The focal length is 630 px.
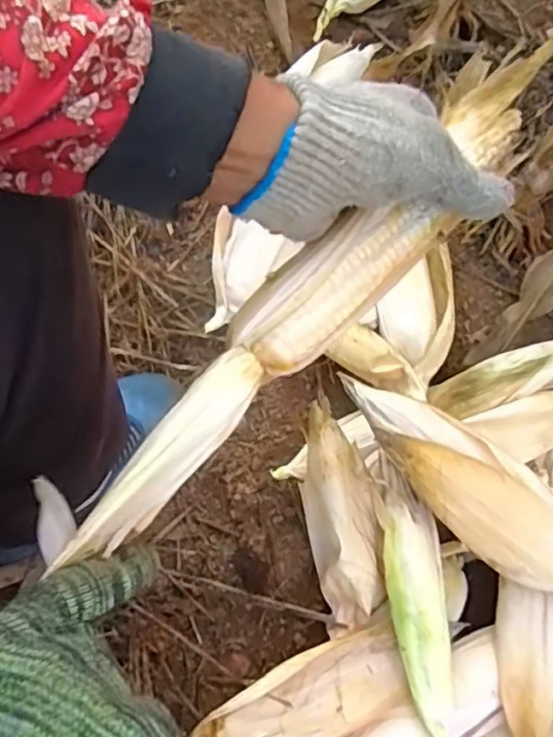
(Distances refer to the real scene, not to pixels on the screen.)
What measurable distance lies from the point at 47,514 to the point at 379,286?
0.201 meters

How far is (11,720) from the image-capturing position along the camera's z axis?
0.221 m

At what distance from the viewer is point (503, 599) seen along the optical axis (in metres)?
0.609

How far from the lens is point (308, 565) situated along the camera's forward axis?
0.660m

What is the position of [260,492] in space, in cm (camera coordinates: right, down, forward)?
(-1.7, 13.0, 66.8)

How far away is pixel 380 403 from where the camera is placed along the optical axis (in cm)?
58.1

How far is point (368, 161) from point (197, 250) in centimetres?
49.5

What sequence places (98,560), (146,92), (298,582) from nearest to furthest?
1. (146,92)
2. (98,560)
3. (298,582)

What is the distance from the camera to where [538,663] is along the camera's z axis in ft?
1.895

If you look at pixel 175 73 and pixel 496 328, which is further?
pixel 496 328

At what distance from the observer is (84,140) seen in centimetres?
22.9

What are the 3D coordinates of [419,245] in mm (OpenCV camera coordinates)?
(73, -63, 323)

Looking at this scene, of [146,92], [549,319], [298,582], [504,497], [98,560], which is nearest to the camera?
[146,92]

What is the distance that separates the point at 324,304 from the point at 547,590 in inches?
16.36

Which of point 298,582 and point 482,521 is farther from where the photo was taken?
point 298,582

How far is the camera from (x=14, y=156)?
232 millimetres

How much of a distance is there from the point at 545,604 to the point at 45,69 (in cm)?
59.2

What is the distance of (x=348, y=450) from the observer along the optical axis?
23.04 inches

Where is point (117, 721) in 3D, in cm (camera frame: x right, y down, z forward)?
(-5.6, 12.4, 22.8)

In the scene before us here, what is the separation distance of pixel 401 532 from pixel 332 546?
0.064 metres

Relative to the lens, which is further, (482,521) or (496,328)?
(496,328)

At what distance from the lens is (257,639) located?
65.7 centimetres

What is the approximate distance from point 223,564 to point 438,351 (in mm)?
321
